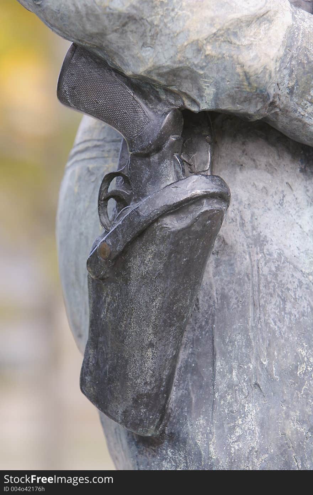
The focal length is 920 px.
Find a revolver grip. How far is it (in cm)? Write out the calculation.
Location: (100, 92)
Opposite edges: (64, 60), (143, 129)
Apparent size = √((143 - 64)² + (129 - 60)²) = 105 px
Actual size ≈ 8.5 cm
Distance from the camera = focal length × actual size / apparent size = 920 × 8.5 / 105 = 74.5 cm
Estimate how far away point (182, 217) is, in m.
0.708
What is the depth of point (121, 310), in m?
0.745
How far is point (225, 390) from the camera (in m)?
0.761
